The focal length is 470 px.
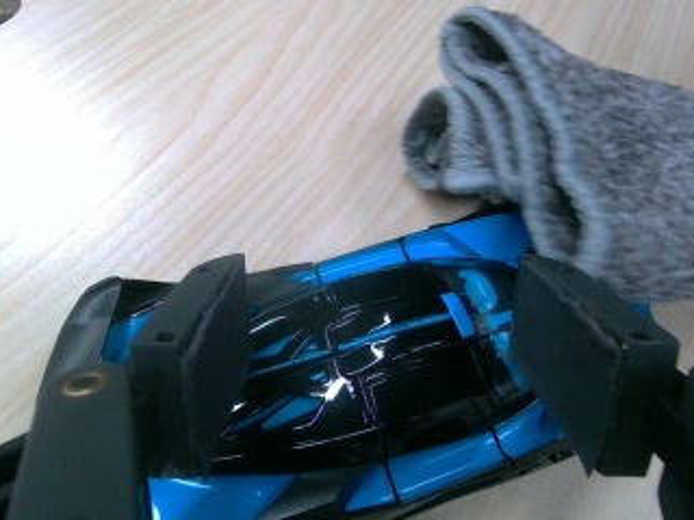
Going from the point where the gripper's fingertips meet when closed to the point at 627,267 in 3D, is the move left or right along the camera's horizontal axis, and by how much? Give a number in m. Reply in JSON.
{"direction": "right", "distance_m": 0.056}

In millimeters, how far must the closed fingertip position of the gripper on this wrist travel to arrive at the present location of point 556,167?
55

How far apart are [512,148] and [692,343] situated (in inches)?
3.20

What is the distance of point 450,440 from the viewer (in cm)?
8.6

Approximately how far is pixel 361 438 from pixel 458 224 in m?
0.063

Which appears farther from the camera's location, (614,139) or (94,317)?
(614,139)

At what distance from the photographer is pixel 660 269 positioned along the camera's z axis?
113 millimetres

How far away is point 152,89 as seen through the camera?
0.672ft

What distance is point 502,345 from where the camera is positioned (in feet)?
0.315

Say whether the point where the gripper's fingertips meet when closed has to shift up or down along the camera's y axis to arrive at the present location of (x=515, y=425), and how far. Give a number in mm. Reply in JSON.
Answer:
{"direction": "down", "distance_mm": 24}

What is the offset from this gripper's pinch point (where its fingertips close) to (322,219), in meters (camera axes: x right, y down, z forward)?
(-0.016, -0.022, 0.052)

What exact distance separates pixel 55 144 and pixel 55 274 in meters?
0.065

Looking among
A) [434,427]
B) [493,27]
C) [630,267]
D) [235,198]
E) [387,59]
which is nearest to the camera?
[434,427]

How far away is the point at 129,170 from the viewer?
0.176 meters

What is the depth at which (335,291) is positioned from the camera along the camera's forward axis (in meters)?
0.101

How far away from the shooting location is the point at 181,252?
15.5 centimetres

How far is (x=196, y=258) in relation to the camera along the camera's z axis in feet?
0.505

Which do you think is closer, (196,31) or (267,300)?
(267,300)

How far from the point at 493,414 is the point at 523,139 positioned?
80 millimetres

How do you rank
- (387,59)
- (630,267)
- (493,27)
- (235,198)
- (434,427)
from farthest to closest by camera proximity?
(387,59) → (235,198) → (493,27) → (630,267) → (434,427)

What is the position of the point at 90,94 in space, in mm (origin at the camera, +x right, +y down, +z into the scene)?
(-112, -72, 201)

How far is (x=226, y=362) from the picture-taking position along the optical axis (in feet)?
0.256

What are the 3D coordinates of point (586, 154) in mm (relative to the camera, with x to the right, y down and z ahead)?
(63, -28, 124)

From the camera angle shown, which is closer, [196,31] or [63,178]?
[63,178]

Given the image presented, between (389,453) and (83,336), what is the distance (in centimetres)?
6.2

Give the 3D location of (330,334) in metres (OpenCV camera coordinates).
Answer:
(-0.003, 0.015, 0.094)

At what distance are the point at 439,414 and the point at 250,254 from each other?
9.0 cm
